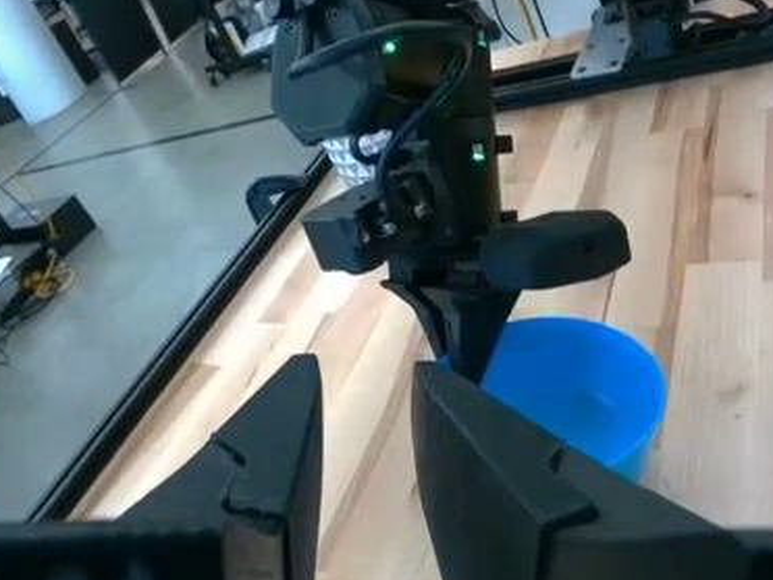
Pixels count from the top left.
**How far sideways must you move the gripper to be aligned with the blue bowl @ x=574, y=375? Use millimetres.**
right by 139mm

**What is the projected distance from the fingertips to the blue bowl @ x=574, y=375 along the approach direction? Use millimetres.**
240mm

